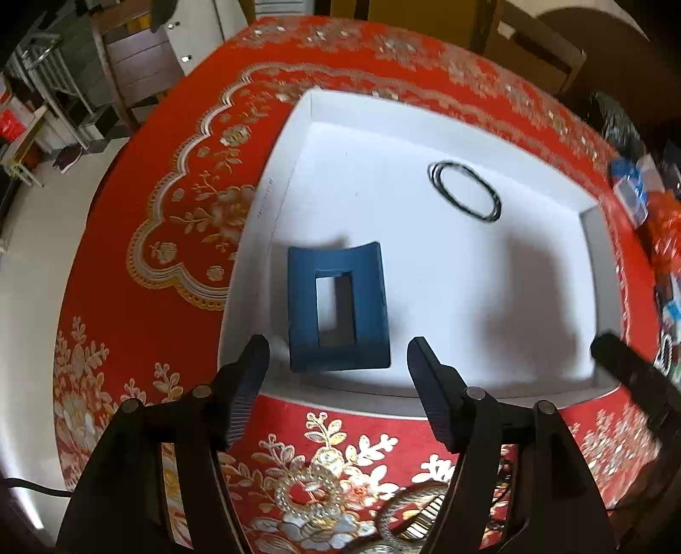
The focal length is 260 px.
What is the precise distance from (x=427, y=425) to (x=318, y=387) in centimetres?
7.4

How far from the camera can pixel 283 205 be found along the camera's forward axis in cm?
16.9

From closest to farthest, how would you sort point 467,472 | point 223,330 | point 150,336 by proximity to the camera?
1. point 467,472
2. point 223,330
3. point 150,336

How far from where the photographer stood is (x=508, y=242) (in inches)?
7.02

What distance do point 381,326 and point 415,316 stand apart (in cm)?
4.4

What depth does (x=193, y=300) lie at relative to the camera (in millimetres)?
149

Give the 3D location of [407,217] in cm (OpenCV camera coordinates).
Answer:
(4.9, -4.2, 17.4)

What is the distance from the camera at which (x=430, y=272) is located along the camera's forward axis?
164 mm

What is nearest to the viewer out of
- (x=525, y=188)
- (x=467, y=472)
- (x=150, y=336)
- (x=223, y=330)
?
(x=467, y=472)

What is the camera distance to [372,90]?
221 millimetres

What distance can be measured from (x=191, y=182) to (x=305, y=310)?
0.141m

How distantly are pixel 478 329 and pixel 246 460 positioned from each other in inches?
6.76

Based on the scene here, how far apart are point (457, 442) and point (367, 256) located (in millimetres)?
95

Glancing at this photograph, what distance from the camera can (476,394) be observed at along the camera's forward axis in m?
0.071

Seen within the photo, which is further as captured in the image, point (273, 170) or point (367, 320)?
point (273, 170)

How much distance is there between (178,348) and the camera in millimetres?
139

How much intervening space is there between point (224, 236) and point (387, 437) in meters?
0.165

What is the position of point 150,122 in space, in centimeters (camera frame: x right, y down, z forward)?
(-20.2, -16.9, 19.1)

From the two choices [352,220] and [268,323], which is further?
[352,220]

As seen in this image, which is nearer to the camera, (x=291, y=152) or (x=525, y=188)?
(x=291, y=152)

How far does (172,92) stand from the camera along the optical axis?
207 mm

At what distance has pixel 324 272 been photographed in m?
0.135

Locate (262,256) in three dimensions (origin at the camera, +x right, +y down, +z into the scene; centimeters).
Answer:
(-4.5, -1.3, 15.2)
